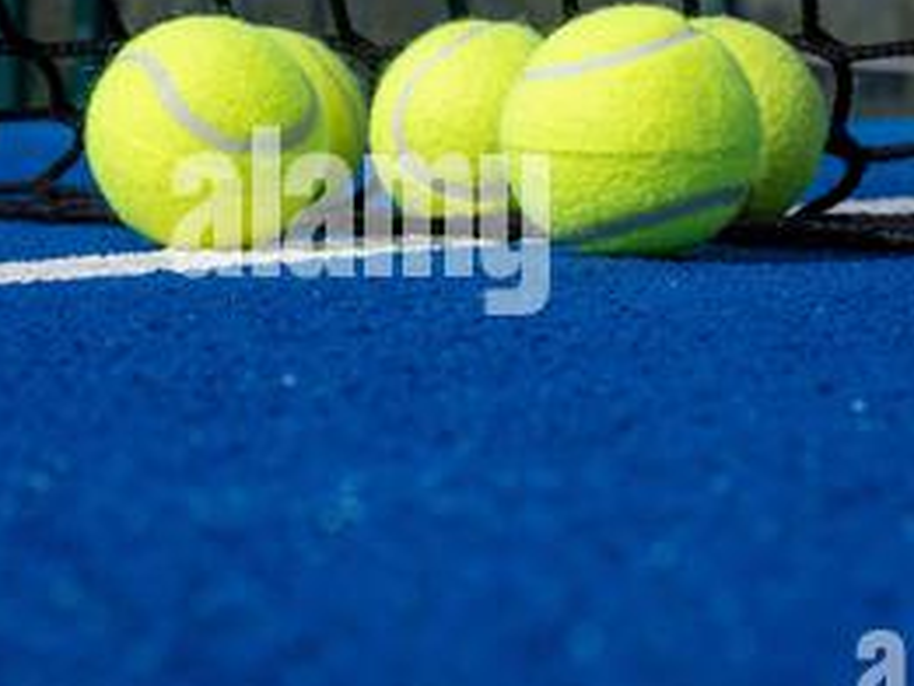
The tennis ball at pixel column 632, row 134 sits 0.74m from the camera.
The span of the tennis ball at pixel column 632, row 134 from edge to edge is 0.07m.
